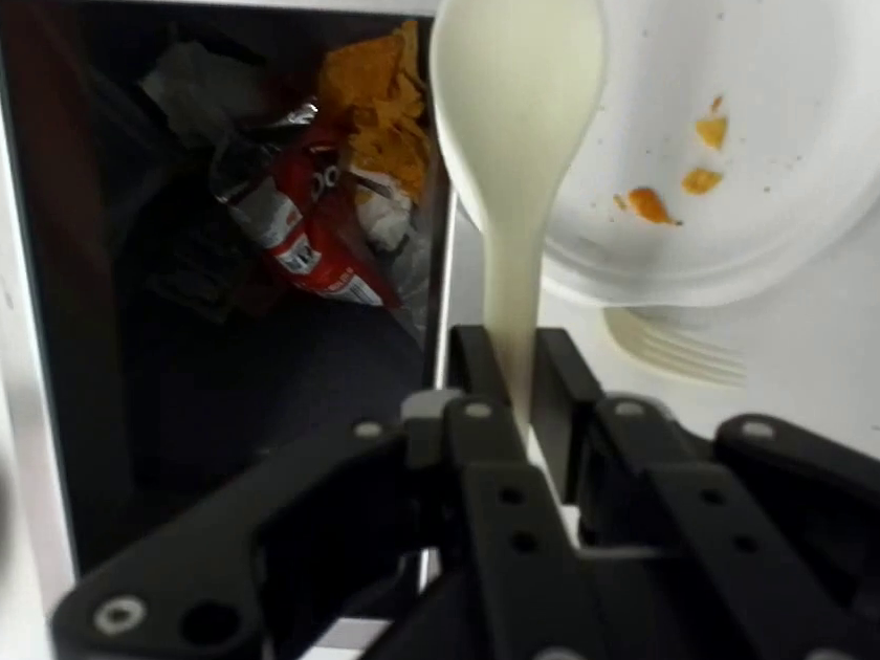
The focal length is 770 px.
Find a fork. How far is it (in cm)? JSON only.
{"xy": [666, 348], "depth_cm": 28.3}
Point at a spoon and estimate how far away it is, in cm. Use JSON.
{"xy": [517, 34], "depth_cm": 16.5}
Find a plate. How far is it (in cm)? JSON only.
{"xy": [796, 31], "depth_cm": 23.8}
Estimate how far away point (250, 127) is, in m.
0.56
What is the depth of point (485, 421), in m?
0.12
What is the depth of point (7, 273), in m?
0.29
